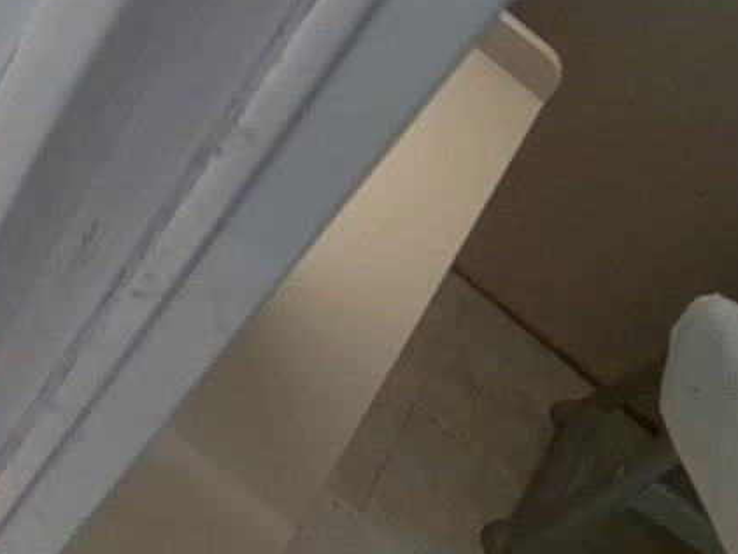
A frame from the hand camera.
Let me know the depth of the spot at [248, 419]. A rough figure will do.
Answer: 19 inches
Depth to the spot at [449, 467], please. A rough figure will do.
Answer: 73 inches
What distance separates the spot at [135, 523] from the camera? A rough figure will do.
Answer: 16 inches
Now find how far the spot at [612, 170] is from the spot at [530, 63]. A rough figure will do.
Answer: 43 inches
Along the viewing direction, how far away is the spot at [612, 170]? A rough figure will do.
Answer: 76 inches
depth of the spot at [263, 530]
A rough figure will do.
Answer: 18 inches
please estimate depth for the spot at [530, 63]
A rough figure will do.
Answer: 34 inches
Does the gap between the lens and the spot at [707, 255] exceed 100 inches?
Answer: nope
